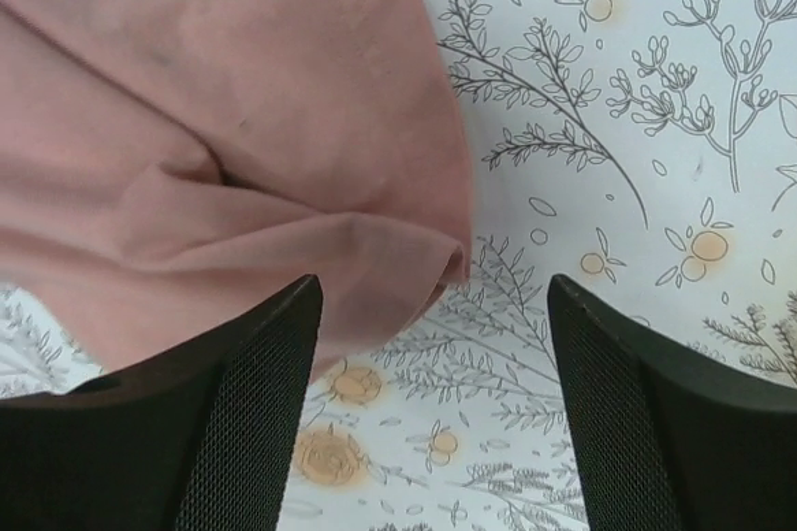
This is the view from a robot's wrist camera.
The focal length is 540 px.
- the pink cloth located at (205, 36) z distance from camera: 18.7 cm
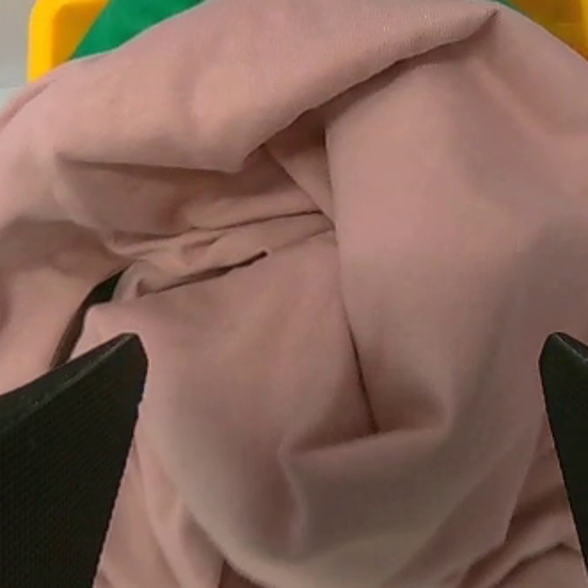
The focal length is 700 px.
- the pink cloth located at (352, 189) z distance from camera: 18.4 cm
